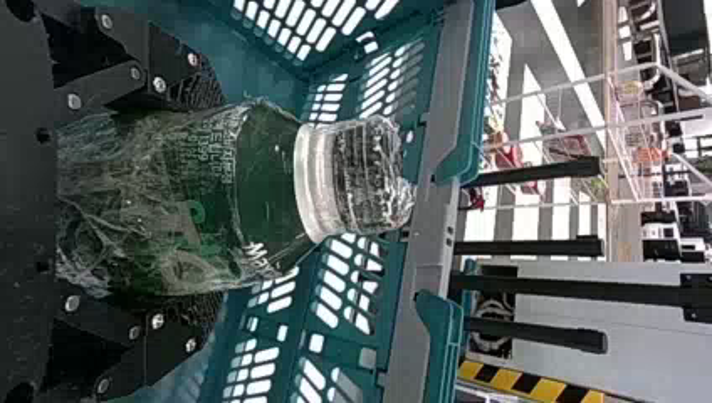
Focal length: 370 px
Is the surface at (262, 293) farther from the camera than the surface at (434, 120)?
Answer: Yep.
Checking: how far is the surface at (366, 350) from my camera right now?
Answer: 0.257 metres.
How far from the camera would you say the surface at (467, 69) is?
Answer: 0.276 metres.
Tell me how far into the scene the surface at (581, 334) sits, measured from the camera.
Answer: 1.168 metres.
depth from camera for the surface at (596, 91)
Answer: 4.866 metres.
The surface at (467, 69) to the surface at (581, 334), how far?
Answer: 1.217 metres.
